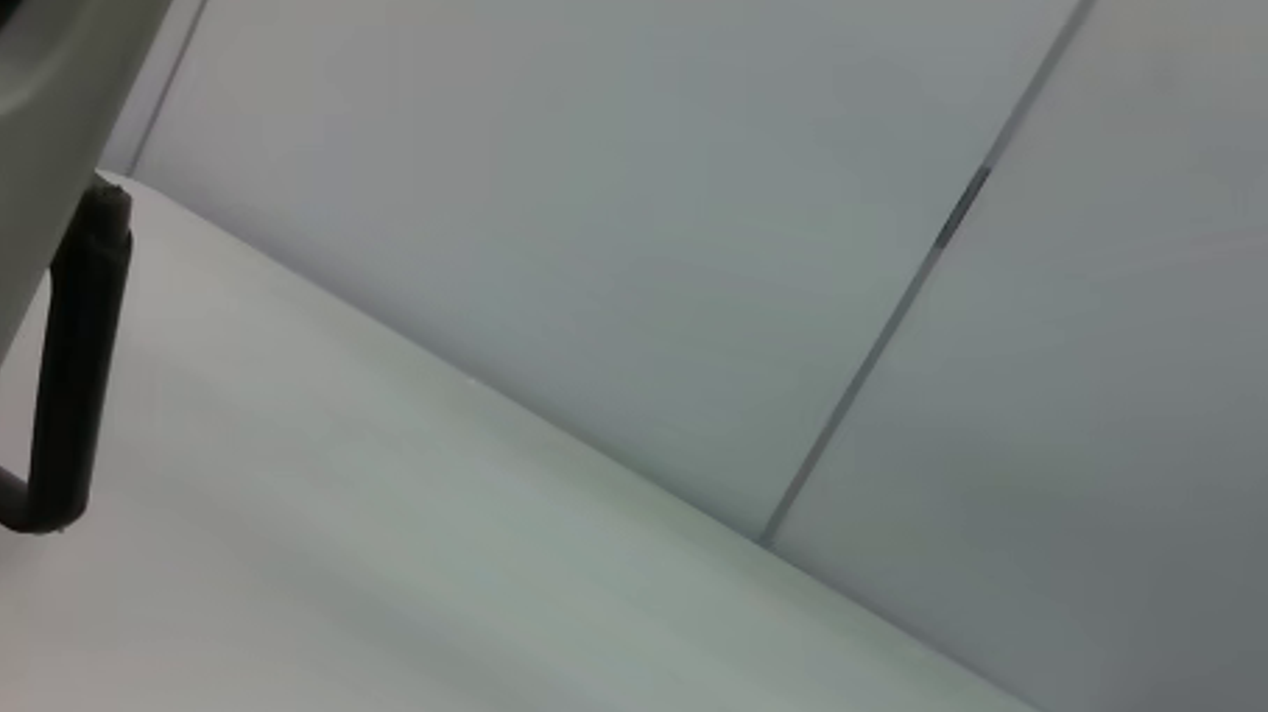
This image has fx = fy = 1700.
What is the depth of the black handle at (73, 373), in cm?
44.7
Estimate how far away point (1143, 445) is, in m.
0.834
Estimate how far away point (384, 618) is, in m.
0.550
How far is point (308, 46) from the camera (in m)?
0.882
